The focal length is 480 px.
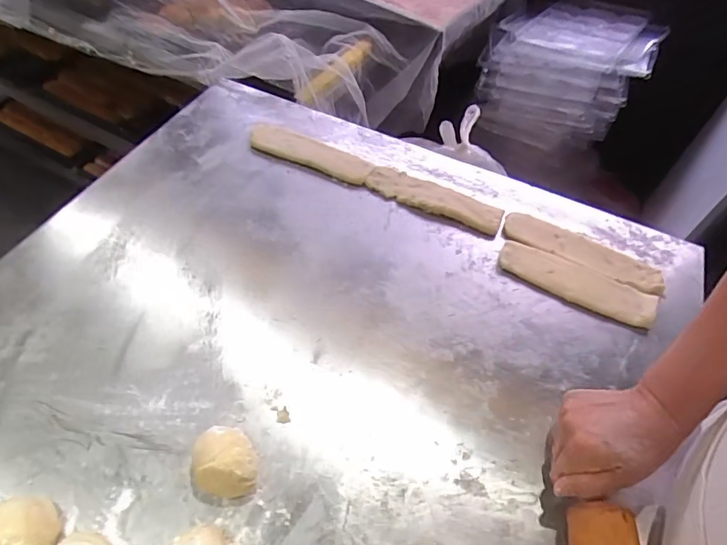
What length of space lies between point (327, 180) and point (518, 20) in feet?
2.204

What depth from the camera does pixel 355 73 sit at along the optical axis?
934 millimetres

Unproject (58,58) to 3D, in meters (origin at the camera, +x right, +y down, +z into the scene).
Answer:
(-0.900, -0.634, 1.424)

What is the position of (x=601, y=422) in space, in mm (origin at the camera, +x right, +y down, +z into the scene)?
(209, 132, 423)

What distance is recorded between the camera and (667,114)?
115.3 cm

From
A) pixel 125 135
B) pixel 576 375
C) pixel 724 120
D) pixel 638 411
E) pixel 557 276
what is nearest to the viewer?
pixel 638 411

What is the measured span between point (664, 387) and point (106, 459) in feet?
1.663

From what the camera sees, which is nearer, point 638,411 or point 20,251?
point 638,411

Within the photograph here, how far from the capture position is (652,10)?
101.8cm

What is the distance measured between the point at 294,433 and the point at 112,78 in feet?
4.215

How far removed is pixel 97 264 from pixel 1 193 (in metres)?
1.486

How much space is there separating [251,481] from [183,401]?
121 mm

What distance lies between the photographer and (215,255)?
60.2 centimetres

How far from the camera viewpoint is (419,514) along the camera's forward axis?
1.461 ft

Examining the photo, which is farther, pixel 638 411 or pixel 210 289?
pixel 210 289

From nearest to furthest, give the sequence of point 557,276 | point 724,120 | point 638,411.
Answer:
point 638,411, point 557,276, point 724,120

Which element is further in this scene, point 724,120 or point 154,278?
point 724,120

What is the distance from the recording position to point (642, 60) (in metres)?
0.964

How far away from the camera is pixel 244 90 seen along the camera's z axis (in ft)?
2.691

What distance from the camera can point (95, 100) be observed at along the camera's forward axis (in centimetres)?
133.1

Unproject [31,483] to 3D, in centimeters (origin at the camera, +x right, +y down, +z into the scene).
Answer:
(-29.9, 19.0, 43.3)

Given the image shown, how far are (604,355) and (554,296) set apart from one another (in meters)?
0.090

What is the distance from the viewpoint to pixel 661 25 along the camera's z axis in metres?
1.021
